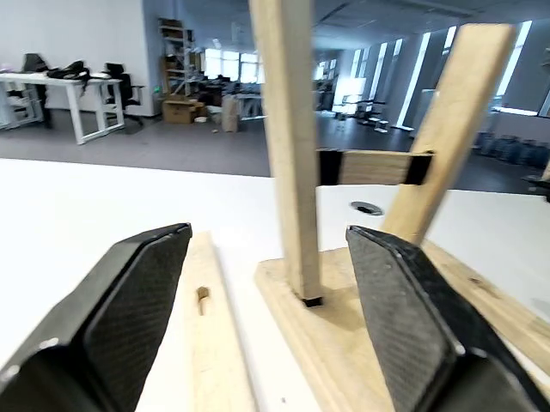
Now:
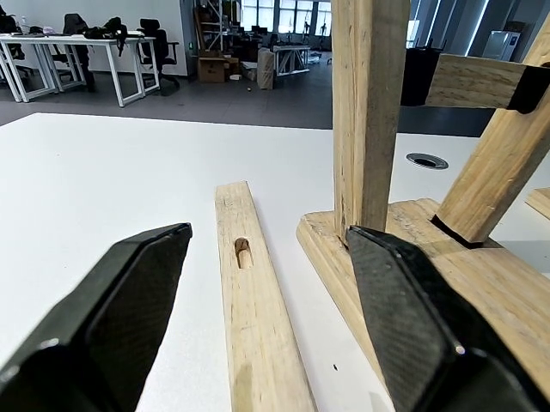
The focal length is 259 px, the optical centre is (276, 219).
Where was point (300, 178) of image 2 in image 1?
[258, 225]
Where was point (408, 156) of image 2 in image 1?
[351, 204]
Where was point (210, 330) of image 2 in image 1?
[173, 376]
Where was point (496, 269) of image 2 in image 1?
hidden
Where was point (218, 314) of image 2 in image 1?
[180, 360]
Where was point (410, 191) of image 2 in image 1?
hidden
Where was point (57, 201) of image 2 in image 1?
[18, 255]
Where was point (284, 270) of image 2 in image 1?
[242, 314]
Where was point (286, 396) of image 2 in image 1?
out of view
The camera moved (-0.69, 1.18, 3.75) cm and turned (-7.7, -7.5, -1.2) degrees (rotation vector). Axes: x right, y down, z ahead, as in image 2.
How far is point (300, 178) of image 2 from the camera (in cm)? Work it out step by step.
Same point in image 1: (258, 225)
Lens distortion: small
Corrected for the turn = (258, 225) rotated by (7.7, 7.5, 1.2) degrees = (292, 190)
Parallax in y = 190 - 178 = 12 px
Pixels from centre = 190 - 219 = -29 px
Depth = (focal length × move down - pixels from centre × move ahead) / parallax = (259 × 1.18 - (-29) × 3.75) / 12 = (305.62 - (-108.75)) / 12 = 414.37 / 12 = 34.5 cm
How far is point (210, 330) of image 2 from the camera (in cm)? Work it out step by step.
Same point in image 1: (173, 376)
Lens distortion: small
Corrected for the turn = (173, 376) rotated by (7.7, 7.5, 1.2) degrees = (213, 325)
Parallax in y = 325 - 330 = -5 px, too small to triangulate
Estimated depth ≈ 16.2 cm
